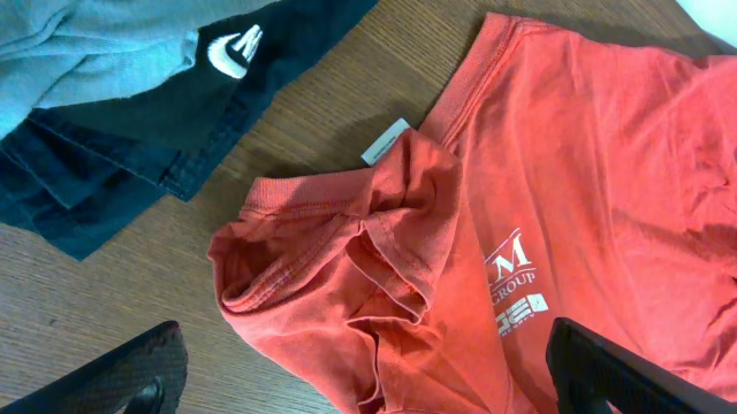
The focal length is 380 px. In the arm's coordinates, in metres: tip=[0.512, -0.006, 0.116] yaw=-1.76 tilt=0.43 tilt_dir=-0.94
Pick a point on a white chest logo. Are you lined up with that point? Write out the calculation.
White chest logo: pixel (226, 64)
Where the gripper would land: (308, 246)
Offset right in the image ≈ -0.035 m
Offset up in the image ≈ 0.081 m
Image right, in the arm's axes = (cos(yaw), sin(yaw)) = (cos(-1.76), sin(-1.76)) = (-0.188, -0.982)
Image up, in the arm's axes = (-sin(yaw), cos(yaw)) = (0.982, -0.188)
Move = offset right × image right + offset up × image up = -0.035 × (-0.188, -0.982) + 0.081 × (0.982, -0.188) = (0.086, 0.019) m
New position = tip + move = (0.512, -0.006) + (0.086, 0.019) = (0.598, 0.013) m
Length of the move = √(0.086² + 0.019²) = 0.088 m
Lined up (within 0.02 m)? 0.088 ≥ 0.02, so no
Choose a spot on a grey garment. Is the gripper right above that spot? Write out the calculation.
Grey garment: pixel (90, 51)
Where the gripper would land: (308, 246)
Offset right in the image ≈ -0.073 m
Offset up in the image ≈ 0.078 m
Image right, in the arm's axes = (cos(yaw), sin(yaw)) = (cos(-1.76), sin(-1.76)) = (-0.188, -0.982)
Image up, in the arm's axes = (-sin(yaw), cos(yaw)) = (0.982, -0.188)
Move = offset right × image right + offset up × image up = -0.073 × (-0.188, -0.982) + 0.078 × (0.982, -0.188) = (0.090, 0.057) m
New position = tip + move = (0.512, -0.006) + (0.090, 0.057) = (0.602, 0.051) m
Length of the move = √(0.090² + 0.057²) = 0.107 m
Lined up (within 0.02 m)? 0.107 ≥ 0.02, so no
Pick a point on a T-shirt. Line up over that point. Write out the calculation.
T-shirt: pixel (571, 225)
Where the gripper would land: (308, 246)
Offset right in the image ≈ 0.188 m
Offset up in the image ≈ -0.003 m
Image right, in the arm's axes = (cos(yaw), sin(yaw)) = (cos(-1.76), sin(-1.76)) = (-0.188, -0.982)
Image up, in the arm's axes = (-sin(yaw), cos(yaw)) = (0.982, -0.188)
Move = offset right × image right + offset up × image up = 0.188 × (-0.188, -0.982) + (-0.003) × (0.982, -0.188) = (-0.038, -0.184) m
New position = tip + move = (0.512, -0.006) + (-0.038, -0.184) = (0.474, -0.190) m
Length of the move = √((-0.038)² + (-0.184)²) = 0.188 m
Lined up before the move (within 0.02 m)? 0.188 ≥ 0.02, so no
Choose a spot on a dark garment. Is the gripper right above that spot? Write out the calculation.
Dark garment: pixel (85, 176)
Where the gripper would land: (308, 246)
Offset right in the image ≈ -0.093 m
Offset up in the image ≈ 0.036 m
Image right, in the arm's axes = (cos(yaw), sin(yaw)) = (cos(-1.76), sin(-1.76)) = (-0.188, -0.982)
Image up, in the arm's axes = (-sin(yaw), cos(yaw)) = (0.982, -0.188)
Move = offset right × image right + offset up × image up = -0.093 × (-0.188, -0.982) + 0.036 × (0.982, -0.188) = (0.053, 0.085) m
New position = tip + move = (0.512, -0.006) + (0.053, 0.085) = (0.565, 0.079) m
Length of the move = √(0.053² + 0.085²) = 0.100 m
Lined up (within 0.02 m)? 0.100 ≥ 0.02, so no
